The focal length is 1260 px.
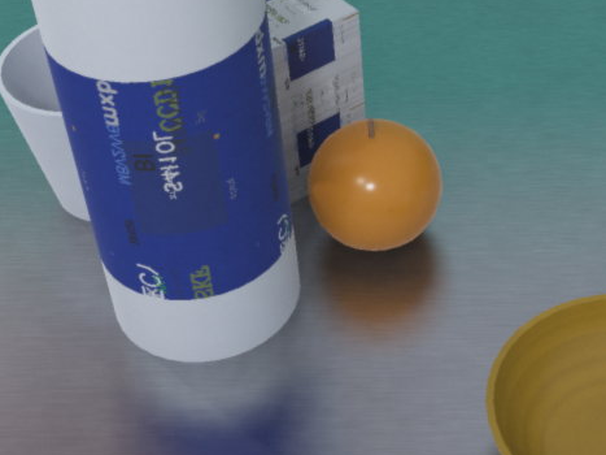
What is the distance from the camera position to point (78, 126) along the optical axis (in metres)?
0.491

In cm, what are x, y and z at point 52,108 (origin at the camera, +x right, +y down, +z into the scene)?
(-12.9, -6.1, 65.1)

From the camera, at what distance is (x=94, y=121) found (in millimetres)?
480

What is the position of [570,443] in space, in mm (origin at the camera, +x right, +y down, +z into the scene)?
(108, 88, 510)

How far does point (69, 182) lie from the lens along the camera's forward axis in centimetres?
61.8

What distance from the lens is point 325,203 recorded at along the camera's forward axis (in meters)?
0.579

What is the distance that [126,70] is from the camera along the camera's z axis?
1.499 ft

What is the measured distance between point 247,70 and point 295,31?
10.8cm

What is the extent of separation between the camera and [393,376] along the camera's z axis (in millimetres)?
549

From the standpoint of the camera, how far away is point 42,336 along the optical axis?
1.919 ft

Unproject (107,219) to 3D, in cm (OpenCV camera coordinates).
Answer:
(-8.1, -0.4, 52.0)

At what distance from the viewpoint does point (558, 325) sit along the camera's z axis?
0.525 m

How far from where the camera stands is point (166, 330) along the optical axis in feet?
1.817
